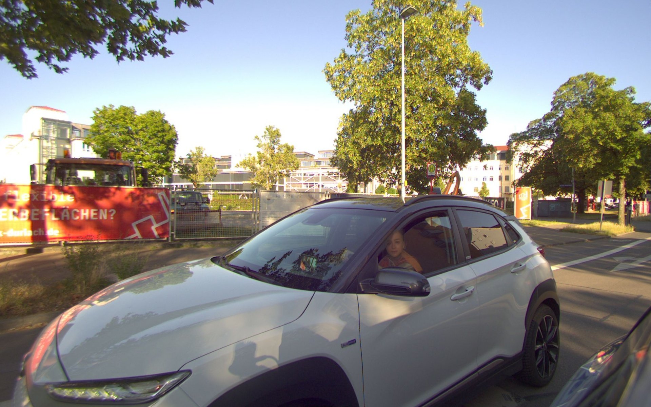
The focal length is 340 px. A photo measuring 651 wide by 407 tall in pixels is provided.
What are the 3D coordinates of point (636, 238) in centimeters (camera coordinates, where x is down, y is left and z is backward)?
(174, -1484, -1583)

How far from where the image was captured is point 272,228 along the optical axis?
9.18 feet

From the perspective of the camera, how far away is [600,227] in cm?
1898

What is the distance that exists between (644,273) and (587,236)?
9793mm

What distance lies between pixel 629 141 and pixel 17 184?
29.0m

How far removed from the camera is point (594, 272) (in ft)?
24.9

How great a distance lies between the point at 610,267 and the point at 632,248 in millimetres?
5380

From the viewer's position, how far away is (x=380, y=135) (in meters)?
19.1

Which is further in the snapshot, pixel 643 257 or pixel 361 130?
pixel 361 130

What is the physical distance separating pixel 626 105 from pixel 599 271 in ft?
60.4

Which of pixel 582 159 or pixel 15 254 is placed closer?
pixel 15 254

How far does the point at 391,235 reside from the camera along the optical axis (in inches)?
157

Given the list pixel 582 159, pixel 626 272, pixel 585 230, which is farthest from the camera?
pixel 582 159

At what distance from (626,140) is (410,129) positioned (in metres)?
14.1

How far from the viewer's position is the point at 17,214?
8.42 metres

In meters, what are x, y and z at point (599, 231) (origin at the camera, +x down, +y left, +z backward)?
(1.64, -14.91, -18.03)

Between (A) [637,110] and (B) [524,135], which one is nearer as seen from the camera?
(A) [637,110]

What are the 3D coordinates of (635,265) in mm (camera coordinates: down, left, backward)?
(1588, -7945, -8510)

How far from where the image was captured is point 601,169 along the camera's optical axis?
2307 centimetres

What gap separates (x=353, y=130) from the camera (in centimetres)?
1800

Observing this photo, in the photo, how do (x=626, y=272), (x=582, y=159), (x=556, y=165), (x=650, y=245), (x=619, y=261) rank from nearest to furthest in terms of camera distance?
(x=626, y=272)
(x=619, y=261)
(x=650, y=245)
(x=582, y=159)
(x=556, y=165)

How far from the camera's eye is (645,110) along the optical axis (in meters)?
18.4

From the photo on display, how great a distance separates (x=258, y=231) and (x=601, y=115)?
24699 mm
